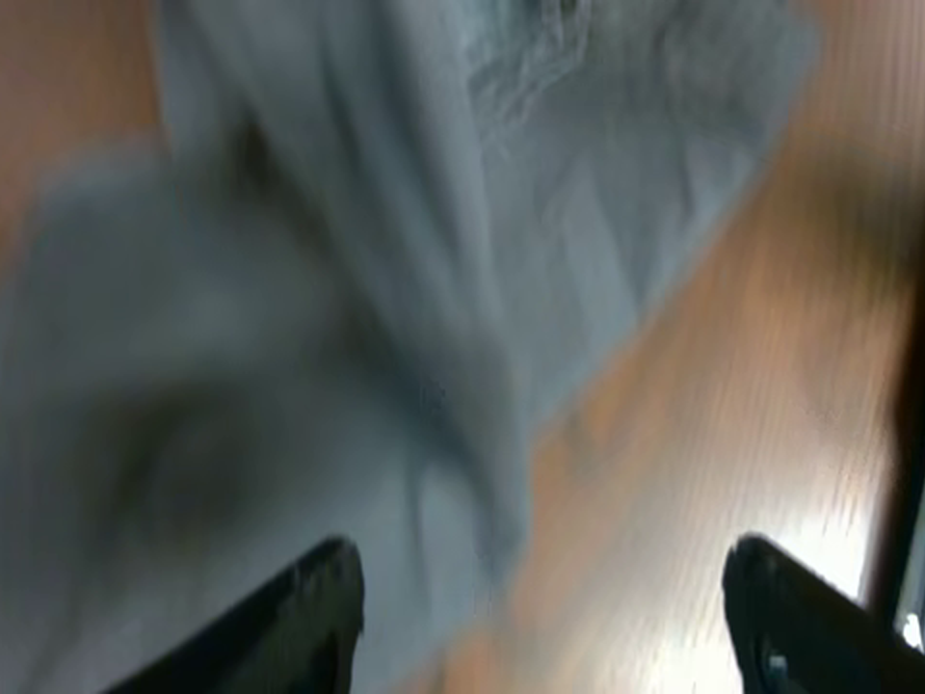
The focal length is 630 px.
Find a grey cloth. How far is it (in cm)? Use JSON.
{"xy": [317, 297], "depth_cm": 33.4}
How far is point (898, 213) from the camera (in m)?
0.36
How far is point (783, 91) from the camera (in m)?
0.37
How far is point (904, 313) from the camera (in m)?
0.34
